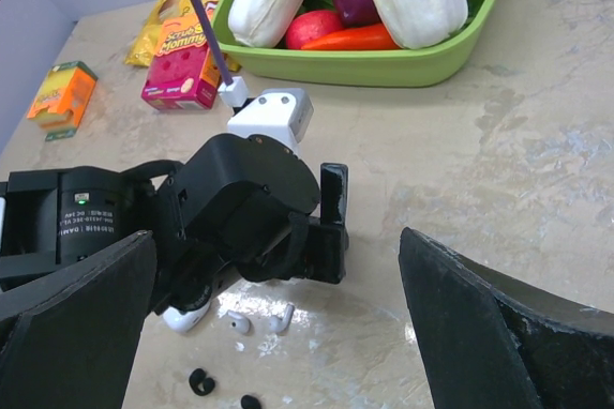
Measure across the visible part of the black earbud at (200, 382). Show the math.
True span: about 2.6 cm
Opposite edges: (191, 373), (210, 392)
Span in the image = sqrt((210 - 191)^2 + (392 - 373)^2) = 27 px
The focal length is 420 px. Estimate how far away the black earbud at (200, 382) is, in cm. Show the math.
Distance = focal length * true span / span in the image = 420 * 2.6 / 27 = 40.4 cm
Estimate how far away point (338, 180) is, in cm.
33.7
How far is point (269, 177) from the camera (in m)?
0.224
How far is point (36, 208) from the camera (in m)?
0.216
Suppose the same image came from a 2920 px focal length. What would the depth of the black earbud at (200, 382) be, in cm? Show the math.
Distance = focal length * true span / span in the image = 2920 * 2.6 / 27 = 281.2 cm
